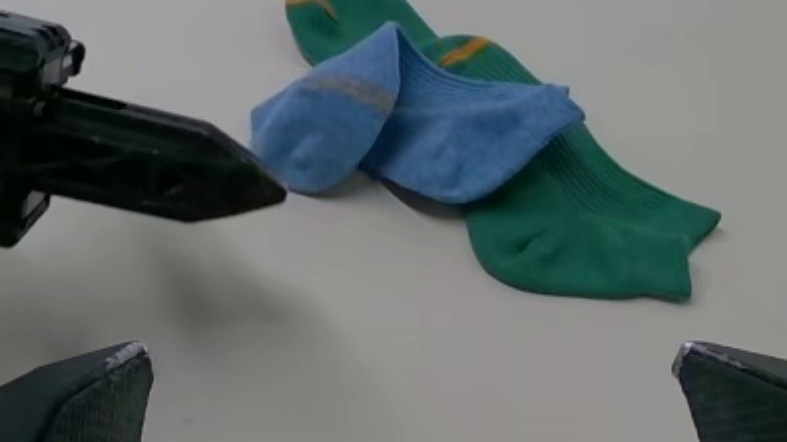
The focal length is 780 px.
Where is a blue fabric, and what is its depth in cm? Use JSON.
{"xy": [379, 110], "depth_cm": 34.6}
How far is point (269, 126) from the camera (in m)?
0.354
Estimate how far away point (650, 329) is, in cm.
31.2
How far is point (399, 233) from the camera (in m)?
0.347
